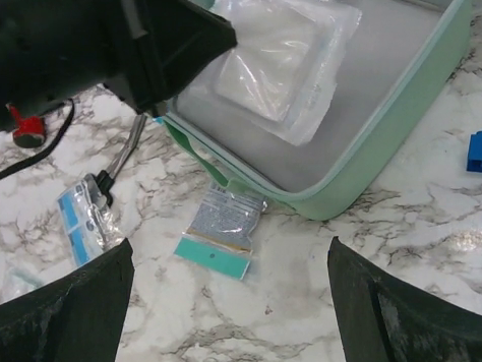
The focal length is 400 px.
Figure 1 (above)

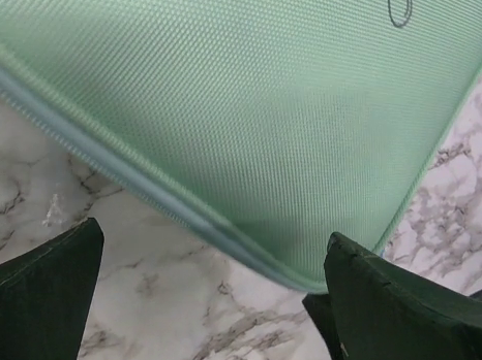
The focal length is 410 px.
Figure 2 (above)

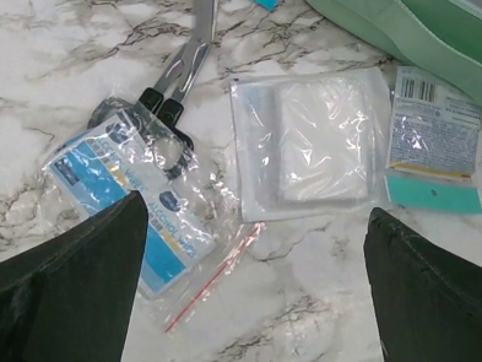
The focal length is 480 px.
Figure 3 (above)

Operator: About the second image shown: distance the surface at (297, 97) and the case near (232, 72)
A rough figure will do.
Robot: roughly 3 centimetres
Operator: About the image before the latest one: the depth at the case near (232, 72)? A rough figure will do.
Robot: It's 13 centimetres away.
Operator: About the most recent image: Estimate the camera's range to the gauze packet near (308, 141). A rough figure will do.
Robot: Roughly 30 centimetres.
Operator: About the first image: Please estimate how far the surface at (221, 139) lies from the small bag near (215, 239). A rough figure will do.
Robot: They're about 11 centimetres apart.
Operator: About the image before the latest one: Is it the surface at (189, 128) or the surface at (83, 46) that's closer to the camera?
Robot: The surface at (83, 46), it seems.
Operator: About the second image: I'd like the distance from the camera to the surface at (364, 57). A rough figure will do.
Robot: 17 centimetres from the camera.
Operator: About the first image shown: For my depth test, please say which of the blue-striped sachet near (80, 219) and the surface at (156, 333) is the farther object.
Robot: The blue-striped sachet near (80, 219).
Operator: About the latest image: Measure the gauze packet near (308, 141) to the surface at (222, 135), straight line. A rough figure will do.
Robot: Around 6 centimetres.
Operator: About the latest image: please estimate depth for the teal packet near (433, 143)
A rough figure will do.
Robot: Its depth is about 32 centimetres.
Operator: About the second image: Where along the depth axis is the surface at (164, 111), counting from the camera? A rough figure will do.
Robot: I'd say 12 centimetres.
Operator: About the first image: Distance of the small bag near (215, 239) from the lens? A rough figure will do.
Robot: Approximately 39 centimetres.
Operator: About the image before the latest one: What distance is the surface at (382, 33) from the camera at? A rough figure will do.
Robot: About 17 centimetres.
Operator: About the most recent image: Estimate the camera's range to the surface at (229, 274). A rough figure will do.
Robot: 30 centimetres.
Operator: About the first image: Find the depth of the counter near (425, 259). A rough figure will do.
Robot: Roughly 31 centimetres from the viewpoint.
